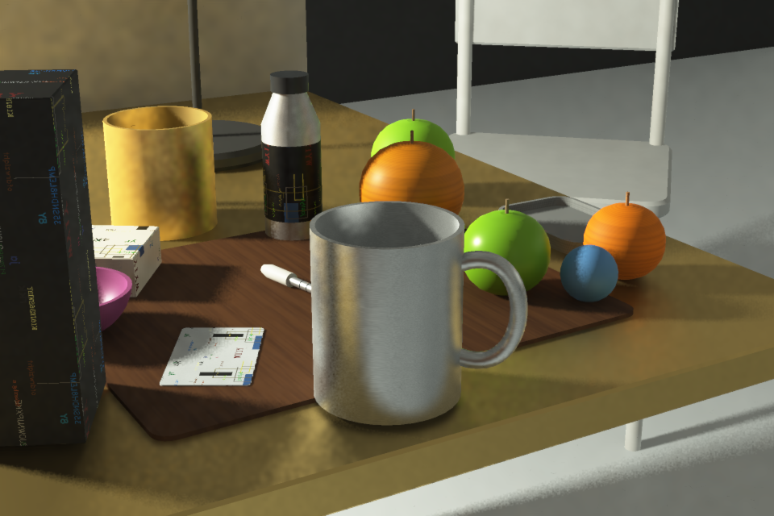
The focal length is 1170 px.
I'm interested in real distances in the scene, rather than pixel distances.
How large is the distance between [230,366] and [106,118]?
0.331 meters

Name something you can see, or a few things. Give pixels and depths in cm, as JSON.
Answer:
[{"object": "bottle", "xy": [291, 158], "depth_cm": 92.1}, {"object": "plug", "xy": [285, 277], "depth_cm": 84.2}]

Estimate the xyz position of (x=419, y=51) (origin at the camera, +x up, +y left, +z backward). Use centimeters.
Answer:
(86.1, -13.6, -488.4)

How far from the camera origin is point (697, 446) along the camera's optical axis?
2.089 m

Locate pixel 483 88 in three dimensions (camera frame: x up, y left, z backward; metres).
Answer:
(0.729, -0.414, -5.042)

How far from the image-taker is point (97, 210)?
3.379 feet

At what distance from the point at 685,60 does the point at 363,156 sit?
187.74 inches

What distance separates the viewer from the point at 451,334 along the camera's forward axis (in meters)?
0.650

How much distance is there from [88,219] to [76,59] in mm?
774

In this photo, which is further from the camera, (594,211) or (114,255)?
(594,211)

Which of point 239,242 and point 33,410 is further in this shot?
point 239,242

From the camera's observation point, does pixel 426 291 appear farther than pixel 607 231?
No

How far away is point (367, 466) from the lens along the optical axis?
0.619 metres

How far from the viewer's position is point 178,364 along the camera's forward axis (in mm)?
721

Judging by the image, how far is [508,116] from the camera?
178.61 inches

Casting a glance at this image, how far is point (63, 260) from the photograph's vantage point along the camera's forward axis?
59.3 centimetres

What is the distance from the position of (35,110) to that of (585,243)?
436mm

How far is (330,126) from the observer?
1.327m
